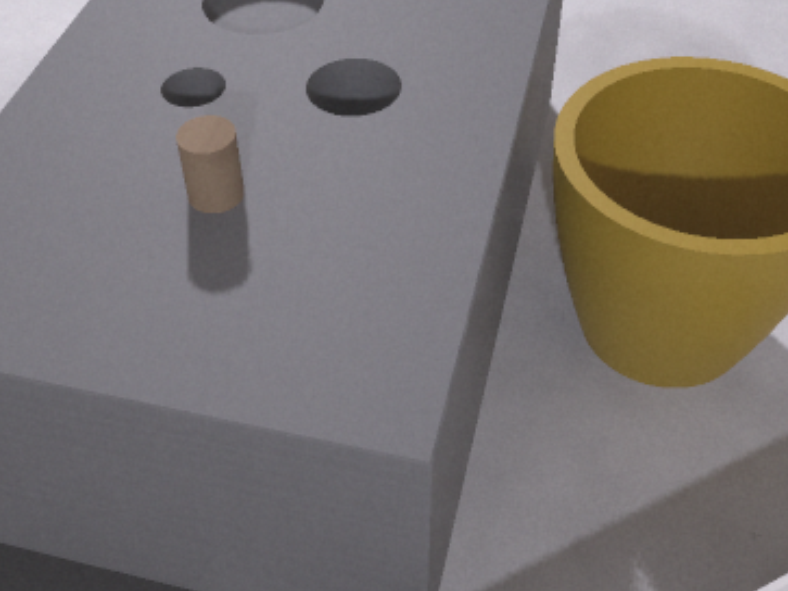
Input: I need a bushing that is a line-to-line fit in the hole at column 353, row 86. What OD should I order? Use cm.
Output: 2.3
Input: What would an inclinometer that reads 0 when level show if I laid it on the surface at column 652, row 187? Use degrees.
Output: 76
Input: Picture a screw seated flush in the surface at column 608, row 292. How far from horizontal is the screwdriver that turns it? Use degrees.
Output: 11
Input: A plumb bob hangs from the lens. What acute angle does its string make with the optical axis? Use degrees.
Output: 42
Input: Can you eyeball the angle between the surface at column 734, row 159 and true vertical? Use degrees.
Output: 10
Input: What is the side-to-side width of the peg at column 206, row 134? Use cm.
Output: 1.2
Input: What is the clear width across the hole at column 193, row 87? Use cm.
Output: 1.6
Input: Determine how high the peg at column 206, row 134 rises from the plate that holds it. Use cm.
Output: 1.6
